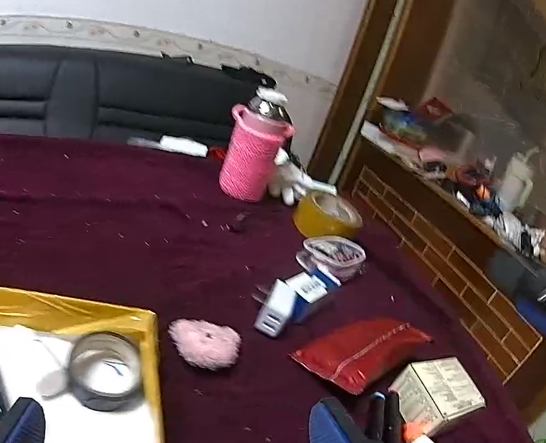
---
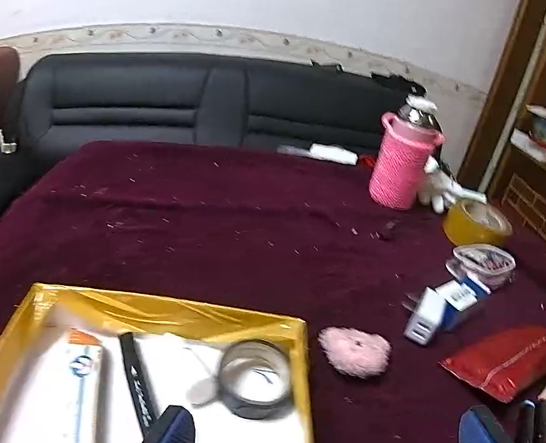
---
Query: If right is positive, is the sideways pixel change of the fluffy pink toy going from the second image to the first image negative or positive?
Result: negative
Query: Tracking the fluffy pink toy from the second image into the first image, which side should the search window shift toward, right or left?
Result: left
